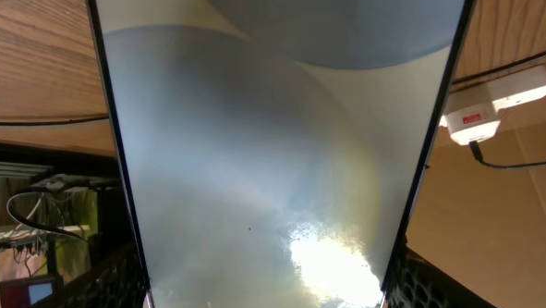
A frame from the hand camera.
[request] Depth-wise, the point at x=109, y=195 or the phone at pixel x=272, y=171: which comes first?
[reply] The phone at pixel x=272, y=171 is closest.
